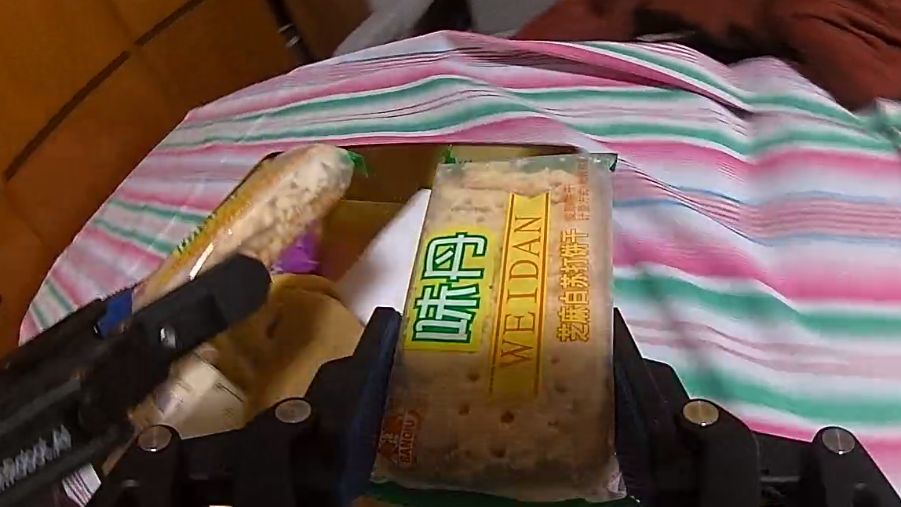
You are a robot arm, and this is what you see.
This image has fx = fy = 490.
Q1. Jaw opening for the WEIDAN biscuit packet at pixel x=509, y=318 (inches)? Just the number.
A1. 1.9

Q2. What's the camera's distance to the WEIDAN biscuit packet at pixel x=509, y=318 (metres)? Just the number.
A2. 0.105

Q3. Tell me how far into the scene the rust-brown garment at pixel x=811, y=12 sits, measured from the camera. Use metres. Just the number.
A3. 0.281

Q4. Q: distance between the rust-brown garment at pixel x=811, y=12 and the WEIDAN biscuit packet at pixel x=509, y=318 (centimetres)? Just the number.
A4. 33.1

